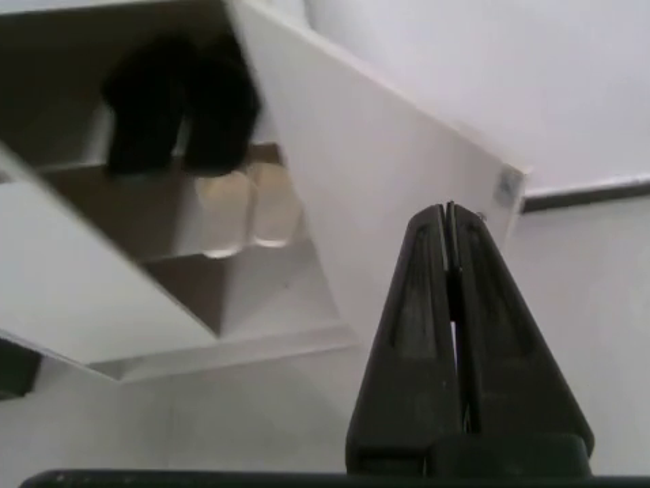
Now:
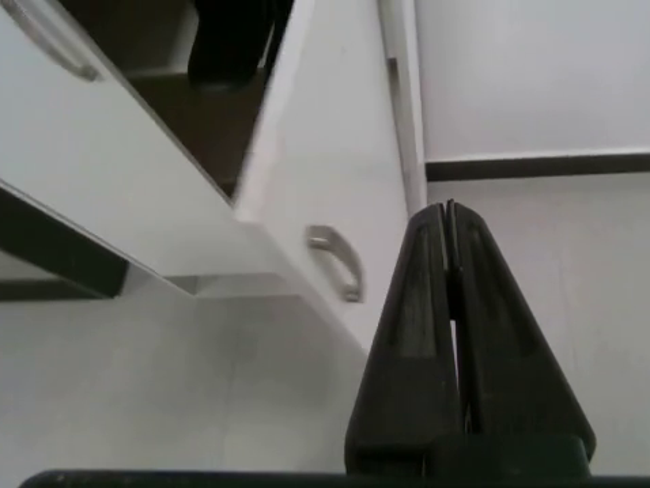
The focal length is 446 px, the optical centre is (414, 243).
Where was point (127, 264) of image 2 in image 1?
[40, 359]
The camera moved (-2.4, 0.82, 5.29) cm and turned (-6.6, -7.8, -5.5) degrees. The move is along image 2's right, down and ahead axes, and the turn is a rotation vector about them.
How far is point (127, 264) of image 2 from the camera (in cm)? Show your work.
Match in image 1: (40, 359)
Lens distortion: small
With the camera's turn undone = (40, 359) rotated by (6.6, 7.8, 5.5) degrees = (133, 268)
Disparity in x = 133 − 127 = 6 px, too small to triangulate
Depth ≈ 106.5 cm
